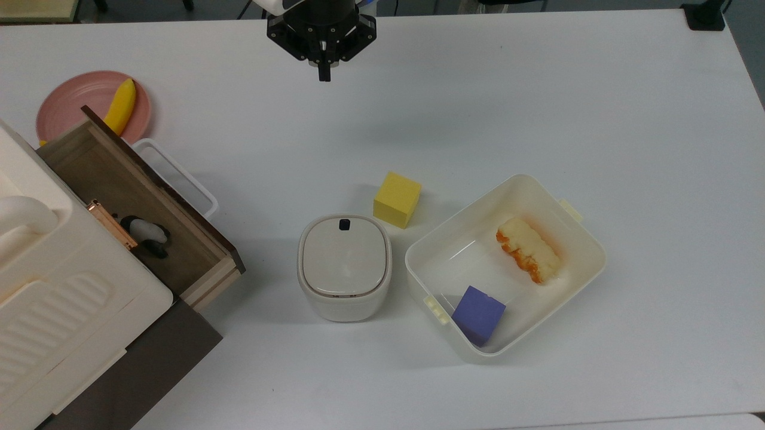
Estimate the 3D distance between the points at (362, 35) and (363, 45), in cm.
1.3
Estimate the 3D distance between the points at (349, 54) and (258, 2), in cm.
17.5
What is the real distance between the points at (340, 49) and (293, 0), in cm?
15.9
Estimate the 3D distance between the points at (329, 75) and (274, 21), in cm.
10.6
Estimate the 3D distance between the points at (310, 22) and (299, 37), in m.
0.087
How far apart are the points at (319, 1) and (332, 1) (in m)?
0.013
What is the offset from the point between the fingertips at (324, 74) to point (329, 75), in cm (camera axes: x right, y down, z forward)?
0.8, 0.4, -0.9
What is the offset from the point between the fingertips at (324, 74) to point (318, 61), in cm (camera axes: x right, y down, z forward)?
-0.3, -0.4, -4.4
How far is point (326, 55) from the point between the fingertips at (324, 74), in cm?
5.3
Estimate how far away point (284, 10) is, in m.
0.487
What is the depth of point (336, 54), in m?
0.647
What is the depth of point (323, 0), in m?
0.528
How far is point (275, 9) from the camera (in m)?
0.479
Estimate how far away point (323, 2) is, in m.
0.531
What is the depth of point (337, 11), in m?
0.546
